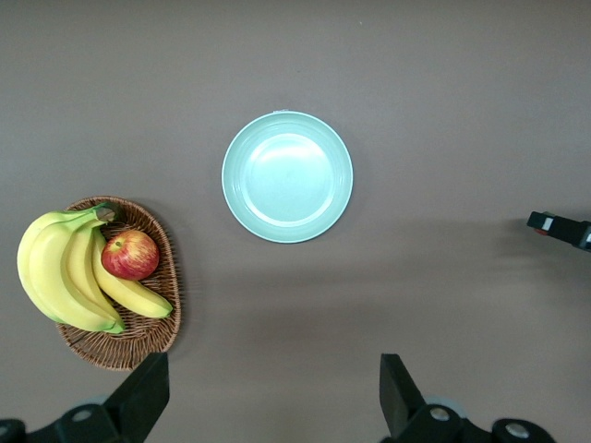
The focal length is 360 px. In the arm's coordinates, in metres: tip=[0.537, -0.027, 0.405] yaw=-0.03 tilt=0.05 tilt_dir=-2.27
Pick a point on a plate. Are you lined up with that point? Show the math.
Plate: at (288, 168)
Spot straight below the gripper: (300, 232)
Offset right in the image ≈ -0.017 m
Offset up in the image ≈ 0.100 m
Image right, in the arm's axes = (cos(yaw), sin(yaw)) = (cos(-0.03), sin(-0.03)) = (1.000, -0.030)
Image up, in the arm's axes = (-sin(yaw), cos(yaw)) = (0.030, 1.000)
Move = offset right × image right + offset up × image up = -0.017 × (1.000, -0.030) + 0.100 × (0.030, 1.000) = (-0.014, 0.101) m
Target = tip + move = (0.537, -0.027) + (-0.014, 0.101) = (0.523, 0.074) m
Distance to move = √((-0.014)² + 0.101²) = 0.102 m
Lined up (within 0.02 m)? 0.102 ≥ 0.02, so no
